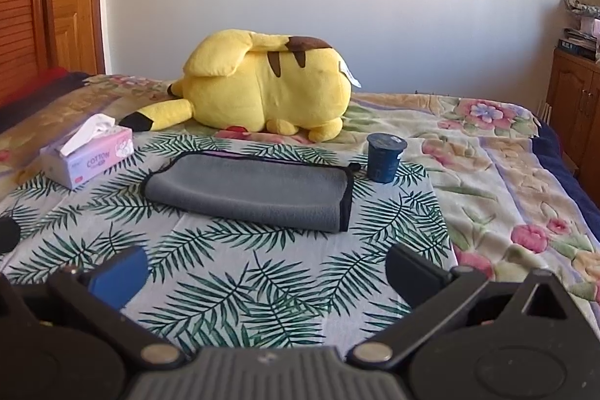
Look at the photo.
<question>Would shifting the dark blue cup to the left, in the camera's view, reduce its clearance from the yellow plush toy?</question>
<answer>yes</answer>
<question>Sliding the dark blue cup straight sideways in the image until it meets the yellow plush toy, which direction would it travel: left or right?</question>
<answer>left</answer>
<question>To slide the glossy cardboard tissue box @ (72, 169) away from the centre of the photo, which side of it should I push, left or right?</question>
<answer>right</answer>
